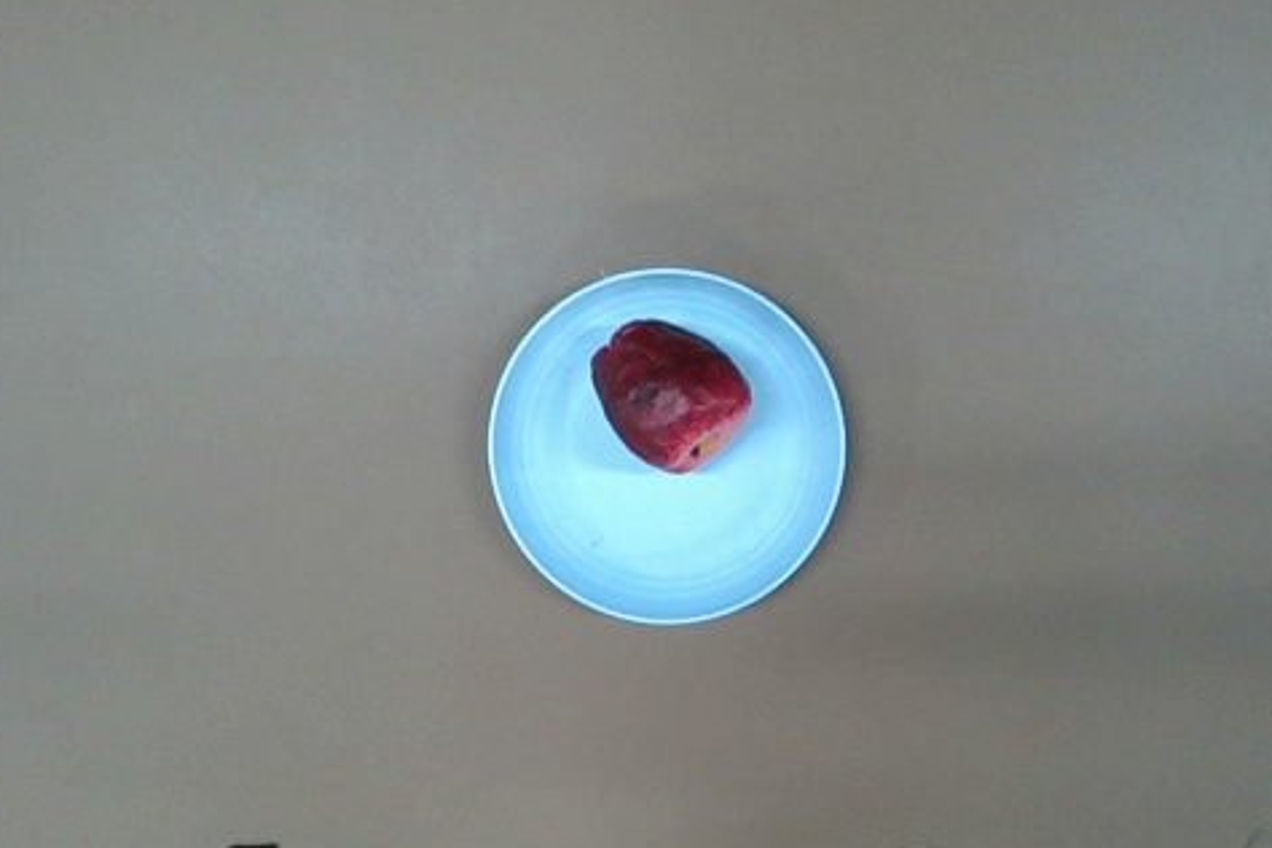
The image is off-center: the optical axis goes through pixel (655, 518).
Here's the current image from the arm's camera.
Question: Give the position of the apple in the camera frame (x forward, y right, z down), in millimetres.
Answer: [529, 7, -64]

